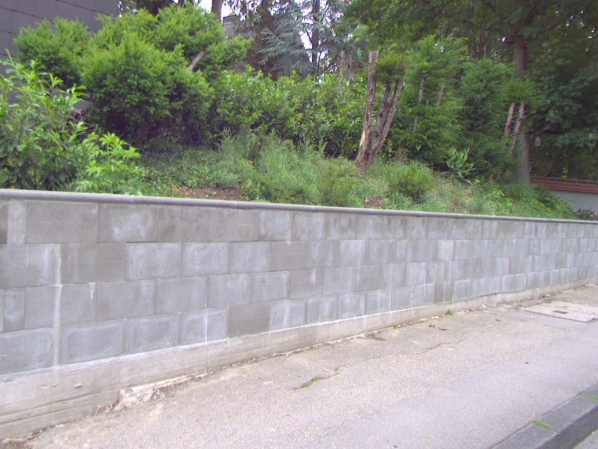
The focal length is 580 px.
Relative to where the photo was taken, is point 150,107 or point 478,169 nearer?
point 150,107

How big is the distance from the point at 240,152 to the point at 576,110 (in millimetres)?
13130

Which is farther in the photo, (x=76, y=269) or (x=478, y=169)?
(x=478, y=169)

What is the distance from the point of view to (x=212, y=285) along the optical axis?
174 inches

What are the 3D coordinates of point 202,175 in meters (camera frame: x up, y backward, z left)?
(0.57, -6.93, 1.18)

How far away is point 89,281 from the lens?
356 cm

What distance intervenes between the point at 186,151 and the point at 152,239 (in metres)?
3.83

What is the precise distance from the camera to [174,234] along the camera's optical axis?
409 cm

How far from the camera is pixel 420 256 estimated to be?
6924 millimetres

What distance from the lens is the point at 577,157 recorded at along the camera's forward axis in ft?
79.4

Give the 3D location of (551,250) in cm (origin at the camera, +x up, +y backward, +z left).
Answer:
(-41, -1027, -401)

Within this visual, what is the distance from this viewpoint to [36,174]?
5162 mm

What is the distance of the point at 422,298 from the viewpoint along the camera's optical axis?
7.02 m

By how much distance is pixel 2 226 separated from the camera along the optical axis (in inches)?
122

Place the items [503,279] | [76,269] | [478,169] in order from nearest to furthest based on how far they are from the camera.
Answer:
[76,269], [503,279], [478,169]

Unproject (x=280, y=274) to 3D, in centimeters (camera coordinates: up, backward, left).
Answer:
(-42, -504, 17)

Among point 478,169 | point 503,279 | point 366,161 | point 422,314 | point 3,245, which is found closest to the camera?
point 3,245

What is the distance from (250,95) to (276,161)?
1.69 m

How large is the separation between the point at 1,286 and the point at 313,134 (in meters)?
8.57

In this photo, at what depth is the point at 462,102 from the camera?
493 inches

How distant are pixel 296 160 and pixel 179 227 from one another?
17.3 feet

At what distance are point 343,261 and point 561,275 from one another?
6.23m

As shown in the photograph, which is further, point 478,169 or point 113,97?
point 478,169
